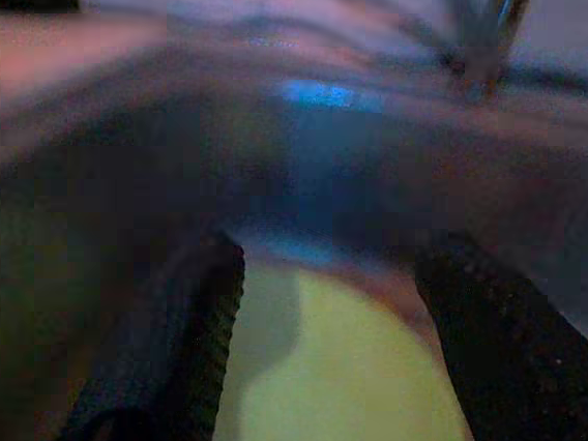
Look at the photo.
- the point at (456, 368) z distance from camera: 0.082m.
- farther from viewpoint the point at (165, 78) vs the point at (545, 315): The point at (165, 78).
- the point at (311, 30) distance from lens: 0.374m.
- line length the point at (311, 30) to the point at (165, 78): 0.147m.
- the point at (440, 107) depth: 0.303m.
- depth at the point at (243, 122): 0.327m.
